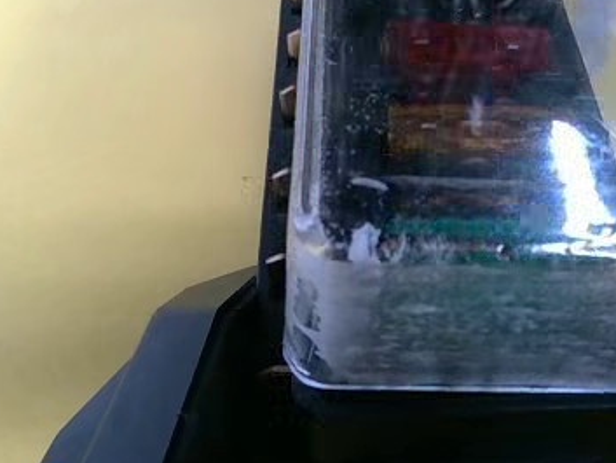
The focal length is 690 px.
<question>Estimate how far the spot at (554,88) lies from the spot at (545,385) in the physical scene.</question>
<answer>roughly 3.1 centimetres</answer>
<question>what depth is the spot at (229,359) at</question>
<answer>The depth is 7.3 centimetres.</answer>
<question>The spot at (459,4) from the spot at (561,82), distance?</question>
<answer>I'd say 1.4 centimetres.</answer>
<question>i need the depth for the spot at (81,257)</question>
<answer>I'd estimate 12.0 centimetres.</answer>
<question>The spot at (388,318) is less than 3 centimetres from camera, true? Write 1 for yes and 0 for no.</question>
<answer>0</answer>
